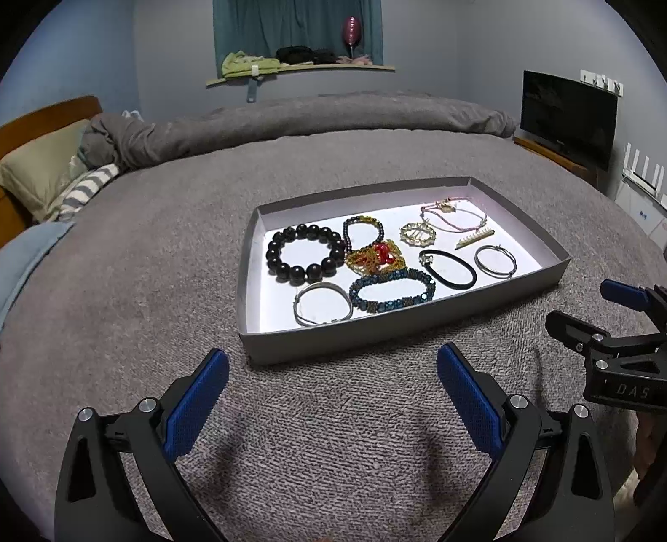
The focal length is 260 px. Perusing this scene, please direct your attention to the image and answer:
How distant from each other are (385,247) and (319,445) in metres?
0.183

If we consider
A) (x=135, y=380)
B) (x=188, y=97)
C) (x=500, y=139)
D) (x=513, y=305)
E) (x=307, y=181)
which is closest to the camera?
(x=135, y=380)

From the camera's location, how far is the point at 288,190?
0.393 metres

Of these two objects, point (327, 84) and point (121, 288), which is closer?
point (121, 288)

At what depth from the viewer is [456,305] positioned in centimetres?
15.7

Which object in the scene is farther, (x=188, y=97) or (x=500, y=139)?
(x=188, y=97)

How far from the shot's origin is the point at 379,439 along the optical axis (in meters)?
0.121

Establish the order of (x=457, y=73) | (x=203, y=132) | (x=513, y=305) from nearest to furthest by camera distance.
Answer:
(x=513, y=305), (x=203, y=132), (x=457, y=73)

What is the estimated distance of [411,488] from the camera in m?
0.099

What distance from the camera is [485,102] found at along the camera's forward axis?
1612 mm

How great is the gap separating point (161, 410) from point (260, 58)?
2381mm

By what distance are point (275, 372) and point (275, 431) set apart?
0.042 meters

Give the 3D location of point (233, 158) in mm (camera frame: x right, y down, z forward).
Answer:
(-262, -297, 602)

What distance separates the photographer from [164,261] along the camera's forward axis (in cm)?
26.9

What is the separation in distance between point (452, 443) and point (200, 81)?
2.461 metres

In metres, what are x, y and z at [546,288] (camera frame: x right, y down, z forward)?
(0.200, 0.015, 0.183)

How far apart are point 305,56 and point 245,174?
2.001 metres

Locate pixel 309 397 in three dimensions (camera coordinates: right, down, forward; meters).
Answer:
(-0.015, 0.077, 0.145)

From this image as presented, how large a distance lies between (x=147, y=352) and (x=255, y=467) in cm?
13.4

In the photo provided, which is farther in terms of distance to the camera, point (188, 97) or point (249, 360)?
point (188, 97)

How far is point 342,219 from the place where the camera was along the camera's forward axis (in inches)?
12.10

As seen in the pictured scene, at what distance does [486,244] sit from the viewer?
0.812 feet

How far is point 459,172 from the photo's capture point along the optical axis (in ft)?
1.416
